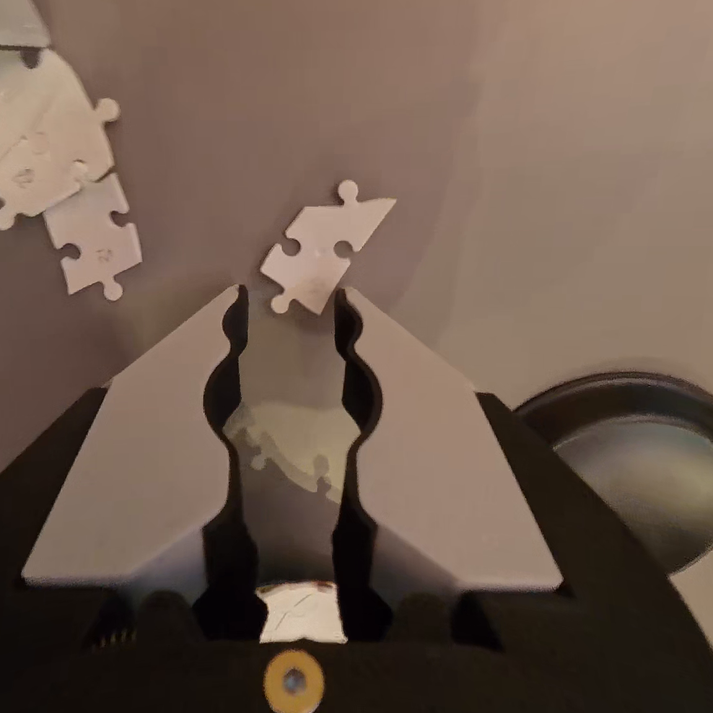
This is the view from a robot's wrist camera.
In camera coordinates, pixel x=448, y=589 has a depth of 6.6 centimetres.
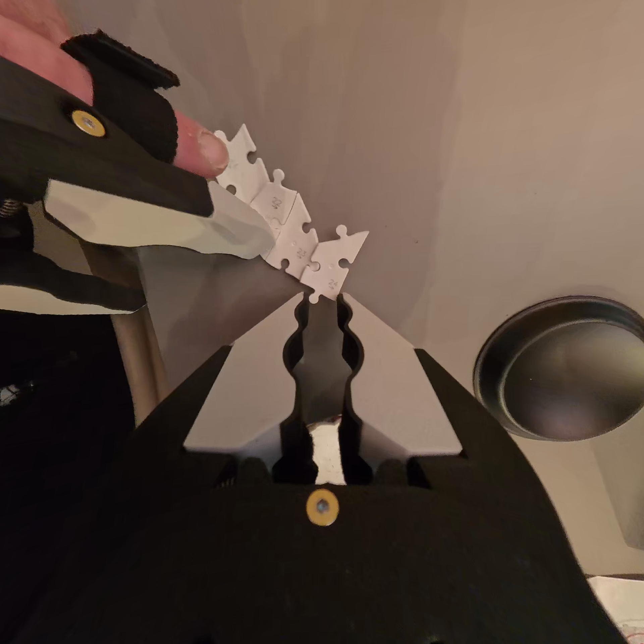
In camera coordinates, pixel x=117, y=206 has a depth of 7.7 centimetres.
